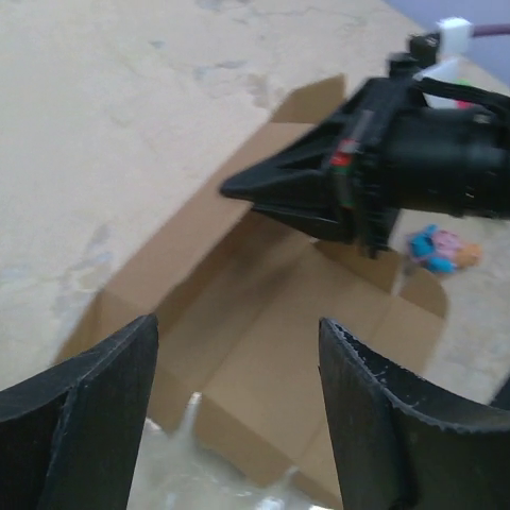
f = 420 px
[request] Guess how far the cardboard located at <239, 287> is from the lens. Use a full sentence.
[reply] The distance between the lens and the cardboard located at <239, 287> is 35.6 cm.
